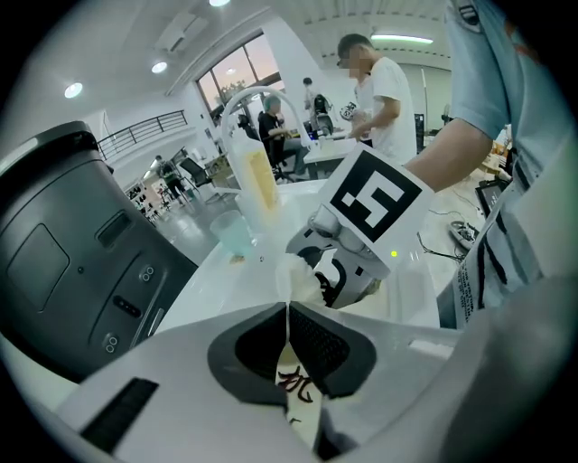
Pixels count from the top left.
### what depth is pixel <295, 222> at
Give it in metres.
Somewhere near 0.533 metres.

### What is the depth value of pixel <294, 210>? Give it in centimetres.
It's 52.0 centimetres away.

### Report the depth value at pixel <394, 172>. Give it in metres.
It's about 0.078 metres away.

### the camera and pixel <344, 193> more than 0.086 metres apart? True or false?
true

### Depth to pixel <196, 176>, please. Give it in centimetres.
Depth: 200.0 centimetres.

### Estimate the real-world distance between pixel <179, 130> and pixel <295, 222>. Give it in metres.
It's about 5.196 metres.

